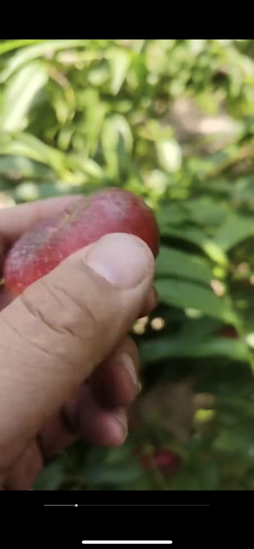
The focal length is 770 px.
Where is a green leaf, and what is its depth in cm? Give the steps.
Location: (192, 349)
Opposite edges: (139, 349), (247, 348)
Size in the image = sqrt((247 - 139)^2 + (349 - 348)^2) = 108 px
True size ≈ 7.0 cm
Distance = focal length * true size / size in the image = 770 * 7.0 / 108 = 49.9 cm
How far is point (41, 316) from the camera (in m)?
0.347
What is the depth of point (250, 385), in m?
0.510
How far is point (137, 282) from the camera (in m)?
0.359
